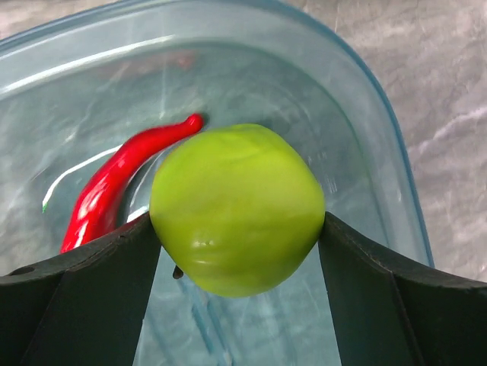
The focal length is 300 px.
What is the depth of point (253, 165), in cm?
11.5
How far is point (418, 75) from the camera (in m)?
0.170
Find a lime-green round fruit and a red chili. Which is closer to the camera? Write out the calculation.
Lime-green round fruit: pixel (237, 206), depth ≈ 11.1 cm
Red chili: pixel (93, 216), depth ≈ 17.5 cm
Compare the depths: 11.1 < 17.5
Answer: lime-green round fruit
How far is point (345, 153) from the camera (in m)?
0.184
